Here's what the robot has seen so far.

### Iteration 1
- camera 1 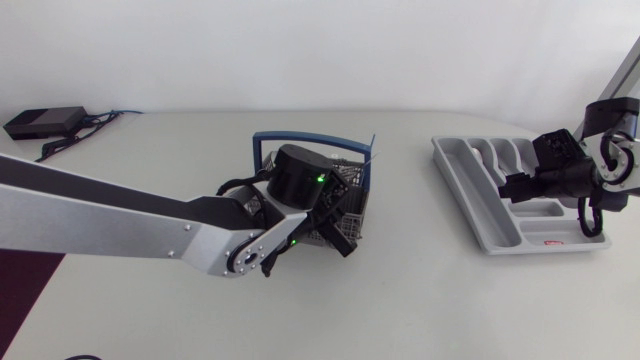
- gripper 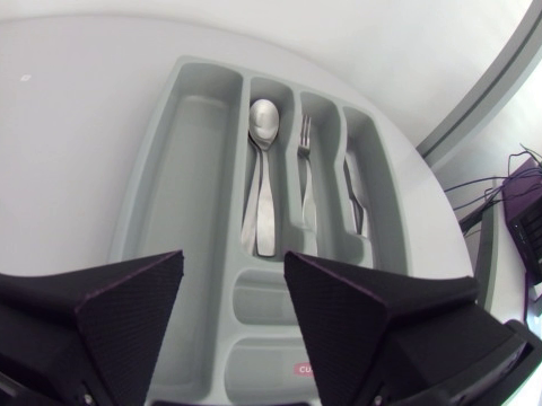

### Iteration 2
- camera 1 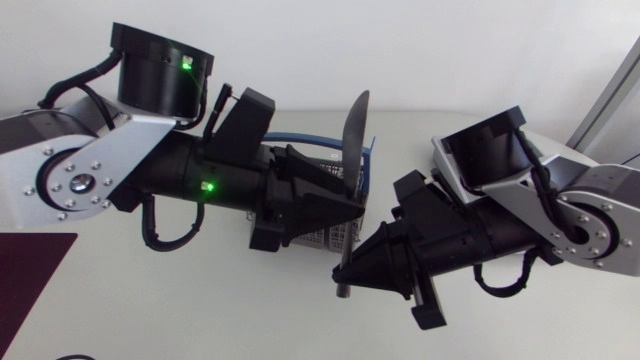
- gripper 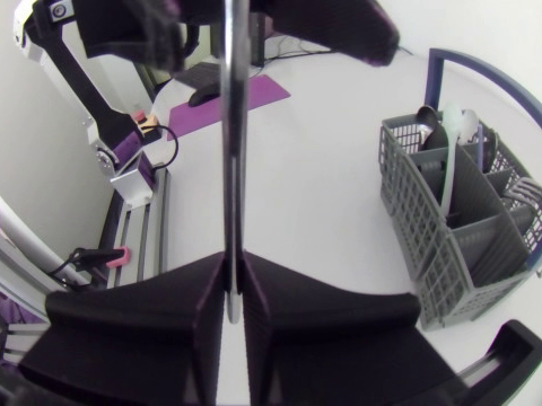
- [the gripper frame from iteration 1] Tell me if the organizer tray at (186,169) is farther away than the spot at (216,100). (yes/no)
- No
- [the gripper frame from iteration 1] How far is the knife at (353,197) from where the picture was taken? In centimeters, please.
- Close to 31.6 cm.
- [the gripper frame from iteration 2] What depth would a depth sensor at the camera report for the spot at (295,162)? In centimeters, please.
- 44.5 cm from the camera.
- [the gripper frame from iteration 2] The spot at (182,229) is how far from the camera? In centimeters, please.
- The spot at (182,229) sits about 39.3 cm away.
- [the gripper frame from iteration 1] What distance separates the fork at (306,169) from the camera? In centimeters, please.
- Close to 30.9 cm.
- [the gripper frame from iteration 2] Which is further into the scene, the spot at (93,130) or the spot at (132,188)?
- My answer is the spot at (132,188).
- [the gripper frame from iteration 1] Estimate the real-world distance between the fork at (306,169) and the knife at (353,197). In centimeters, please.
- The distance is about 7.2 cm.
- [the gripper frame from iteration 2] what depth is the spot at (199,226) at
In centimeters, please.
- It's 38.9 cm away.
